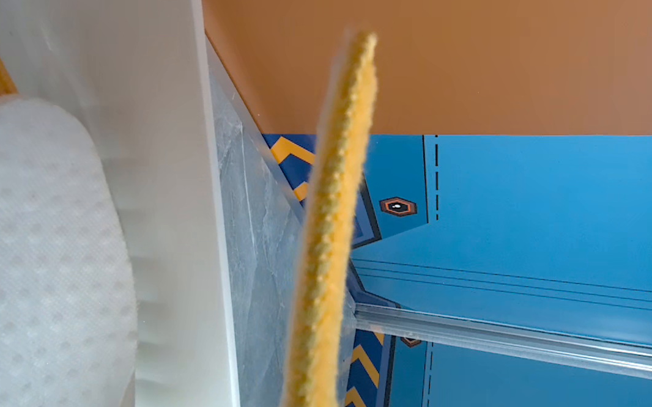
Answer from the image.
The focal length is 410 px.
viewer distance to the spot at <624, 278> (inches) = 21.4
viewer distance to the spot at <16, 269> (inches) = 5.0
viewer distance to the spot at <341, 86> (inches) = 3.0
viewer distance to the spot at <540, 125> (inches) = 13.2
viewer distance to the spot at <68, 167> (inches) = 5.8
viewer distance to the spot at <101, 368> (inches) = 6.4
